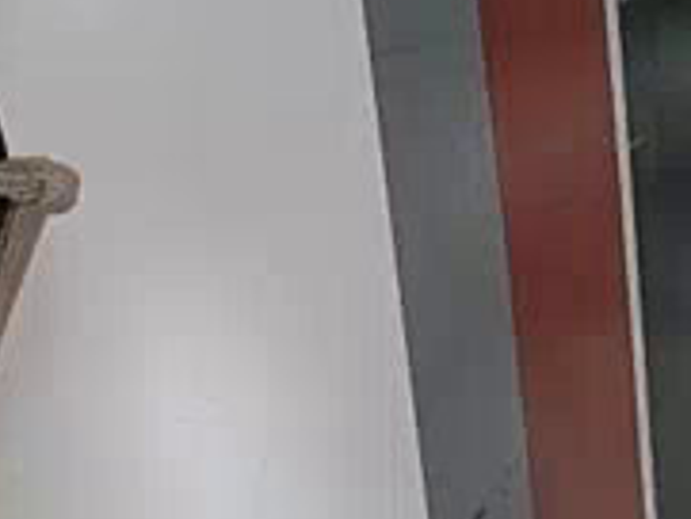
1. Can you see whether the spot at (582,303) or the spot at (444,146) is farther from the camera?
The spot at (582,303).
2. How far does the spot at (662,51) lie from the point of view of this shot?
3.22 metres.
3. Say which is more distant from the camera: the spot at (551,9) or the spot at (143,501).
The spot at (551,9).
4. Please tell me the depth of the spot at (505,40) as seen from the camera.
2.26 metres.
